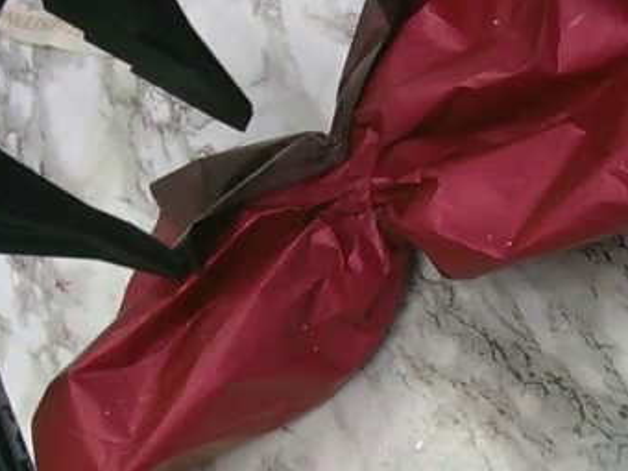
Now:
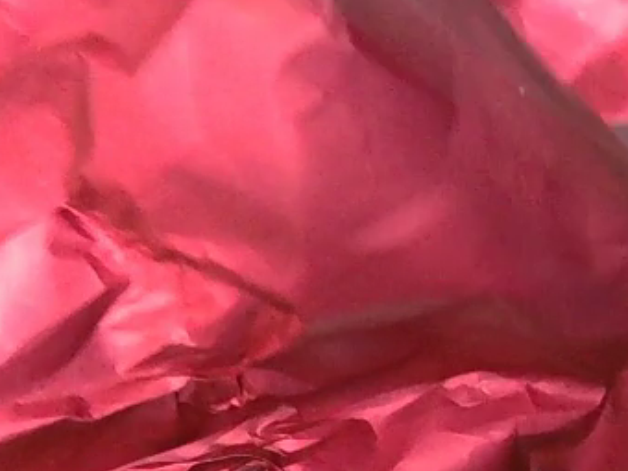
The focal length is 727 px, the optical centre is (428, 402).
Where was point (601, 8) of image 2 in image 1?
out of view
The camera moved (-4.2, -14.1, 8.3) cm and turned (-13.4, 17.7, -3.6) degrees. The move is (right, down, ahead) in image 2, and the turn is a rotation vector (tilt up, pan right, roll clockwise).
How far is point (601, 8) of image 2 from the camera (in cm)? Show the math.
Match in image 1: out of view, so can't triangulate
Depth ~ 13.2 cm
